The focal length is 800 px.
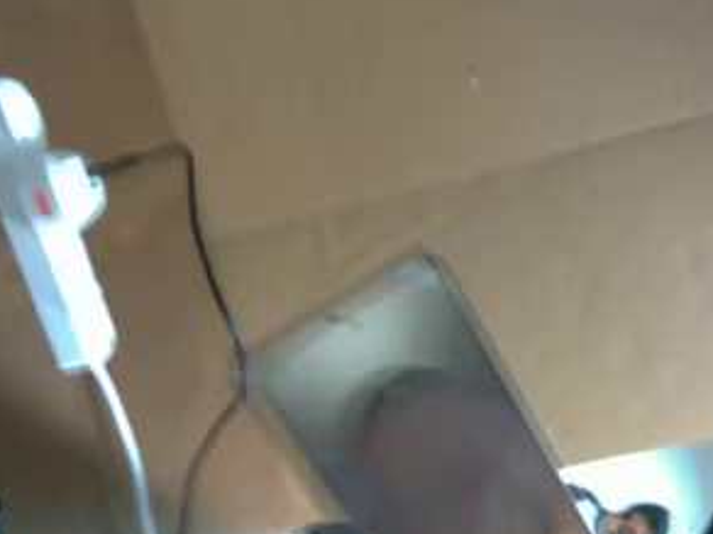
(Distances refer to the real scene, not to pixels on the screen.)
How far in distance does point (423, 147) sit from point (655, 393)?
43.3 centimetres

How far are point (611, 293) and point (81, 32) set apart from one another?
673 mm

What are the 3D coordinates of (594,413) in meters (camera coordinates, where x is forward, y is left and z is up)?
(1.017, -0.310, -0.191)

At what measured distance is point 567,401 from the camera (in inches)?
40.08

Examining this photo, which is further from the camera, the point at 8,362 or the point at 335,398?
the point at 8,362

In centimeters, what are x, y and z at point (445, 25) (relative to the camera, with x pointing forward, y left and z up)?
(92.6, -10.5, 28.3)

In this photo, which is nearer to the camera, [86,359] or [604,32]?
[86,359]

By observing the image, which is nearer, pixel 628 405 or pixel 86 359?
pixel 86 359

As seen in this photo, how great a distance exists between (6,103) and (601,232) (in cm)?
68.8

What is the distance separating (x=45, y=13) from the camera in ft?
2.337

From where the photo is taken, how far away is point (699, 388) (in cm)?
99.3

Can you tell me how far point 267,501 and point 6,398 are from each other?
0.535 meters

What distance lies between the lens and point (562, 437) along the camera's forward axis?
3.373 ft

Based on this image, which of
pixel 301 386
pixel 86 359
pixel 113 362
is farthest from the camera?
pixel 113 362

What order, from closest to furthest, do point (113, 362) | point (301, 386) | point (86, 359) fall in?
1. point (301, 386)
2. point (86, 359)
3. point (113, 362)

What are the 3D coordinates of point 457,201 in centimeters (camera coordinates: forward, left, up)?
(97.8, -12.6, 8.1)

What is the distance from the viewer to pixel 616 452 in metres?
1.023

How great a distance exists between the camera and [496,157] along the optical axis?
0.959 m

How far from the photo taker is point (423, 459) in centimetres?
28.5

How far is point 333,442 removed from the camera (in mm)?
281

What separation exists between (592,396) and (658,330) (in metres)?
0.119

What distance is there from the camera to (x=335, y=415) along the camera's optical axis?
27.9cm

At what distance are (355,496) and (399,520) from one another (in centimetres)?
1.9
